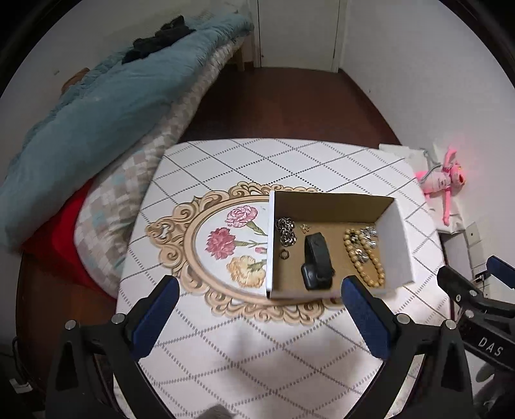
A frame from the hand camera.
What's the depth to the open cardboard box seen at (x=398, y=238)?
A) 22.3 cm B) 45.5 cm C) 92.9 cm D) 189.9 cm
A
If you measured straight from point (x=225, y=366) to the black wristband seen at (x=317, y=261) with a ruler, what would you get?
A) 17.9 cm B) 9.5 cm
A
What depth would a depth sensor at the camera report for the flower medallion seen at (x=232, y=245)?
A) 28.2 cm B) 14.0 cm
A
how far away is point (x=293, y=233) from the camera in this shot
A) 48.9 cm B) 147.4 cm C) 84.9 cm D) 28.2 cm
D
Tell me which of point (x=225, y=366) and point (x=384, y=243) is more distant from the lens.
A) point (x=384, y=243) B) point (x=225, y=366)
A
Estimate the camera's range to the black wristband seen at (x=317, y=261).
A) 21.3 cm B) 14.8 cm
A
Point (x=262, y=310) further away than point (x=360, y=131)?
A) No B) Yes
A
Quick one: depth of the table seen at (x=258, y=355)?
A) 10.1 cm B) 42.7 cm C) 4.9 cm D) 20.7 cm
D
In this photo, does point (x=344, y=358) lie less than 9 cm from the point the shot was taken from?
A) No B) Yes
A
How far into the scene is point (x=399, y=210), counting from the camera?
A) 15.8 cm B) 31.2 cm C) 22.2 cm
C
